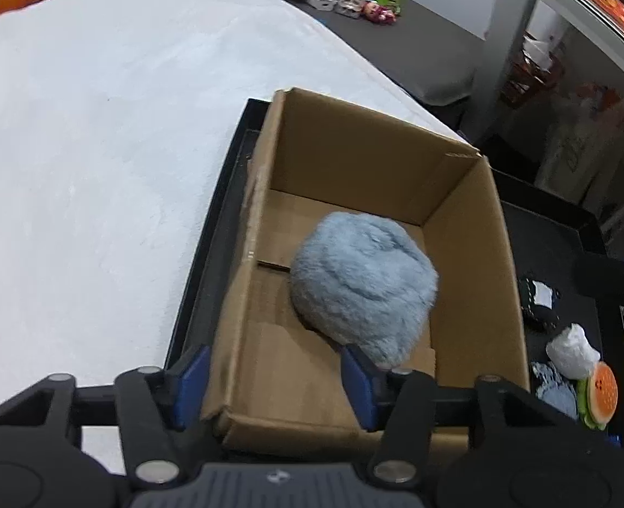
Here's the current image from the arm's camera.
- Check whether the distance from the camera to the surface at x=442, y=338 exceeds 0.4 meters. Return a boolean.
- False
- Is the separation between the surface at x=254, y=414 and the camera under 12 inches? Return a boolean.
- True
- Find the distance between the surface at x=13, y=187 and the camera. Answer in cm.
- 25.8 centimeters from the camera.
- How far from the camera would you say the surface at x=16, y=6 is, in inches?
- The depth is 29.9 inches.
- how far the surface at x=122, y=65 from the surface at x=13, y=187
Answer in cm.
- Estimated: 18.8 centimeters.
